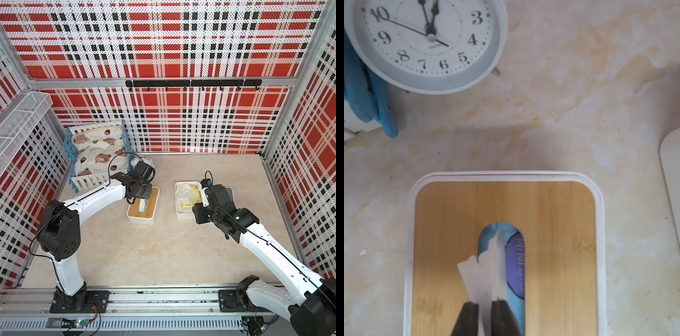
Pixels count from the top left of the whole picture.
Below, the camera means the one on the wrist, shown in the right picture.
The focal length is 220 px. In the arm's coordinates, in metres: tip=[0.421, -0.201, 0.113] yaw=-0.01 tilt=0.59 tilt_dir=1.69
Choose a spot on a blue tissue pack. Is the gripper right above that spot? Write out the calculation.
Blue tissue pack: pixel (516, 264)
Going straight down, the gripper lands at: (484, 306)
Gap right in the image ≈ 0.017 m
Gap up in the image ≈ 0.013 m
Image right, in the arm's axes = (cos(yaw), sin(yaw)) = (cos(-0.01), sin(-0.01)) = (1.000, -0.010)
Image up, in the arm's axes = (-sin(yaw), cos(yaw)) = (0.010, 1.000)
Move = gap right × image right + gap up × image up = 0.017 × (1.000, -0.010) + 0.013 × (0.010, 1.000) = (0.017, 0.013) m
Target = tip + move = (0.421, -0.201) + (0.017, 0.013) = (0.438, -0.188) m
Distance to move = √(0.017² + 0.013²) = 0.021 m
Lined up (within 0.02 m)? 0.021 ≥ 0.02, so no
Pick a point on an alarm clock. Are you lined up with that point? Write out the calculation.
Alarm clock: pixel (426, 37)
Going straight down, the gripper lands at: (484, 306)
Gap right in the image ≈ -0.042 m
Gap up in the image ≈ 0.157 m
Image right, in the arm's axes = (cos(yaw), sin(yaw)) = (cos(-0.01), sin(-0.01)) = (1.000, -0.010)
Image up, in the arm's axes = (-sin(yaw), cos(yaw)) = (0.010, 1.000)
Move = gap right × image right + gap up × image up = -0.042 × (1.000, -0.010) + 0.157 × (0.010, 1.000) = (-0.040, 0.157) m
Target = tip + move = (0.421, -0.201) + (-0.040, 0.157) = (0.381, -0.044) m
Distance to move = √((-0.040)² + 0.157²) = 0.162 m
Lined up (within 0.02 m)? 0.162 ≥ 0.02, so no
